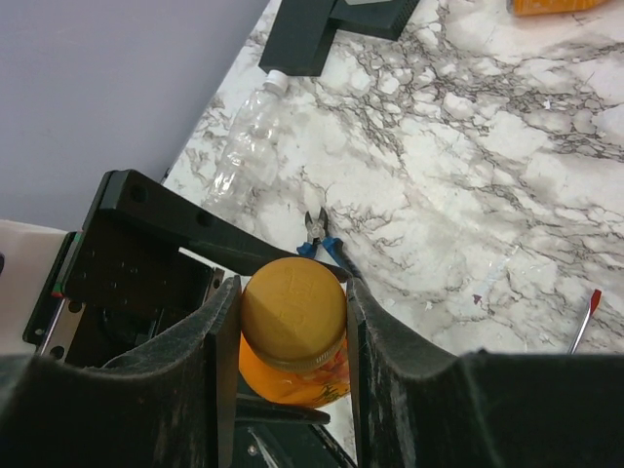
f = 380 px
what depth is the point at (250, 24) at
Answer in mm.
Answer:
About 664 millimeters.
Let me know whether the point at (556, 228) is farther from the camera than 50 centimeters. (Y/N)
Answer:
N.
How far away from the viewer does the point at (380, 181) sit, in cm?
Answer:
About 43.8 centimeters.
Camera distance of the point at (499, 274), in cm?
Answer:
About 35.3 centimeters.
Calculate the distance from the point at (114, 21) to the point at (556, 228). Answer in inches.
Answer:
About 24.0 inches.
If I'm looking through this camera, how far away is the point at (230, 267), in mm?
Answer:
About 212 millimeters.
